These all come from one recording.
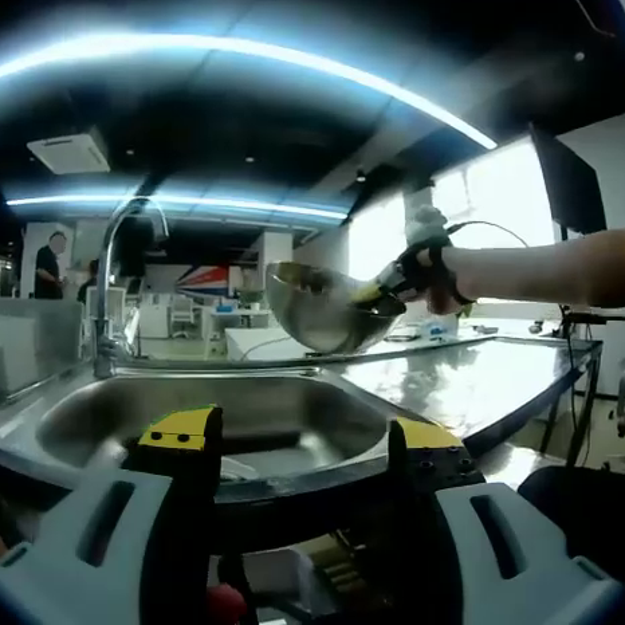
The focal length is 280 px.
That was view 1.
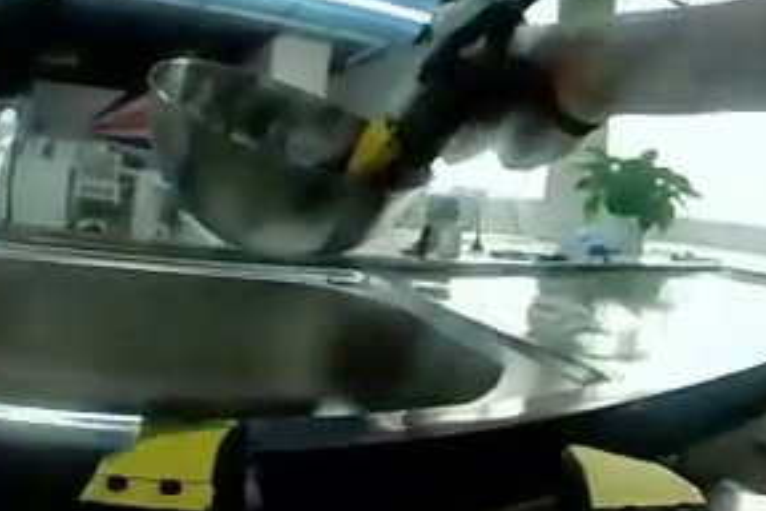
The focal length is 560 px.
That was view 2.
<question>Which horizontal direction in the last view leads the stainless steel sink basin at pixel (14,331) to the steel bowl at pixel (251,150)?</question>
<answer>Right.</answer>
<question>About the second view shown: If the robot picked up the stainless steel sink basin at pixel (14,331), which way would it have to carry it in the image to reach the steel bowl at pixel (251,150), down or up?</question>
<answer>Up.</answer>
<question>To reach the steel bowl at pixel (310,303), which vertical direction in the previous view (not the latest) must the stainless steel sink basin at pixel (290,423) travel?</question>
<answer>Up.</answer>
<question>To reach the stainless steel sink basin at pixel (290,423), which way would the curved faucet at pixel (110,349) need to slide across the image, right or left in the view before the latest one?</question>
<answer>Right.</answer>
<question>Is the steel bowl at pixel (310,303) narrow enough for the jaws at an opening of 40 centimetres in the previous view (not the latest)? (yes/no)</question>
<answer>Yes.</answer>
